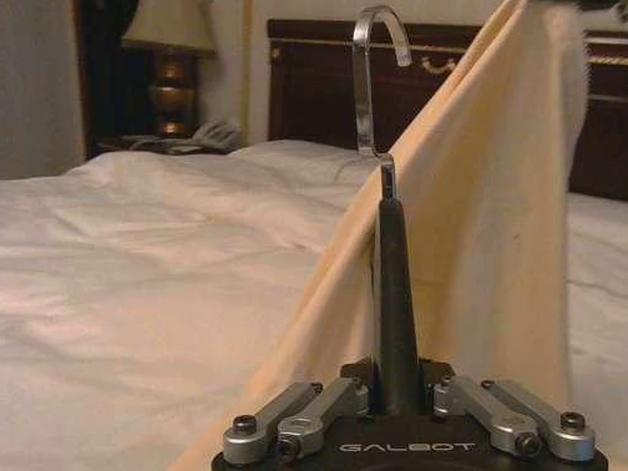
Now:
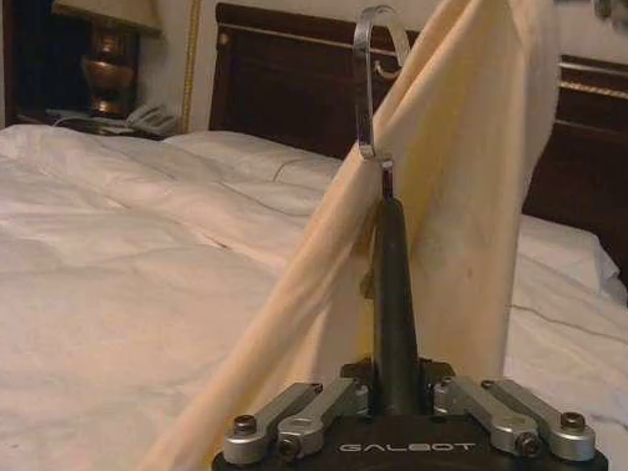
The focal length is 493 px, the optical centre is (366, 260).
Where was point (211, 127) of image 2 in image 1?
[269, 138]
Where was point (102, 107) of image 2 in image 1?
[170, 129]
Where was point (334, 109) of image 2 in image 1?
[385, 109]
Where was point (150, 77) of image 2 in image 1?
[209, 96]
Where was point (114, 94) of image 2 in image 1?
[178, 115]
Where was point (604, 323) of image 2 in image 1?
out of view
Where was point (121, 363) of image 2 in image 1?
[232, 351]
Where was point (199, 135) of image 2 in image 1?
[260, 146]
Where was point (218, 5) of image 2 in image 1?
[269, 22]
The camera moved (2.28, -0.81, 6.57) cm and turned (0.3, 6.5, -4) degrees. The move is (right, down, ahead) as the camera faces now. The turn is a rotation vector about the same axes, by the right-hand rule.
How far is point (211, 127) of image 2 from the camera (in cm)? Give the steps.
Same point in image 1: (269, 138)
Lens distortion: small
Corrected for the turn = (269, 138) rotated by (-0.3, -6.5, 4) degrees = (219, 129)
Shift in x = 219 − 211 = 8 px, too small to triangulate
Depth by eye ≈ 229.1 cm
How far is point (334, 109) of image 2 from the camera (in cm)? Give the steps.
Same point in image 1: (385, 109)
Lens distortion: small
Corrected for the turn = (385, 109) rotated by (-0.3, -6.5, 4) degrees = (339, 111)
Shift in x = 339 − 334 = 5 px, too small to triangulate
Depth by eye ≈ 200.4 cm
